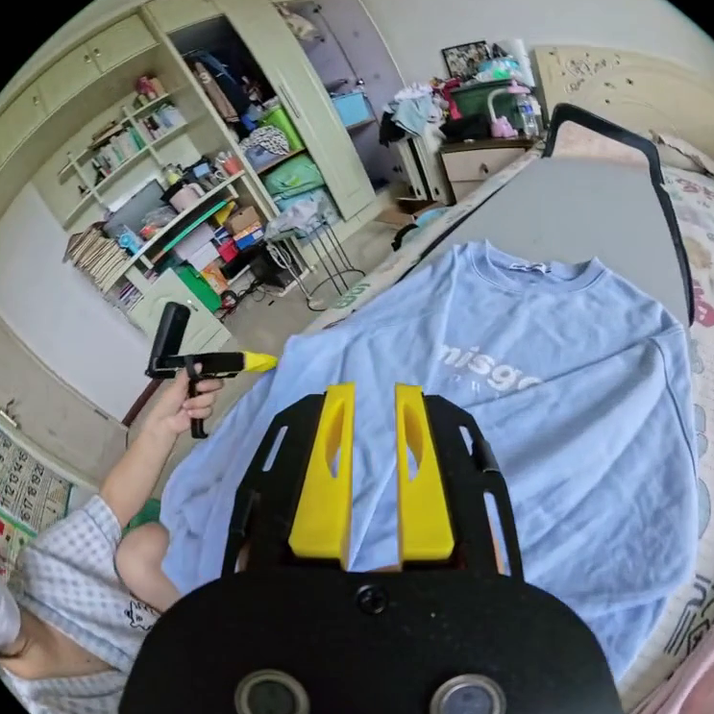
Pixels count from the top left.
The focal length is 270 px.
farther item, the spot at (456, 396) vs the spot at (250, 175)	the spot at (250, 175)
the spot at (588, 482) depth	14 cm
depth of the spot at (307, 406)	10 cm
lens-to-spot at (193, 558) distance	22 cm
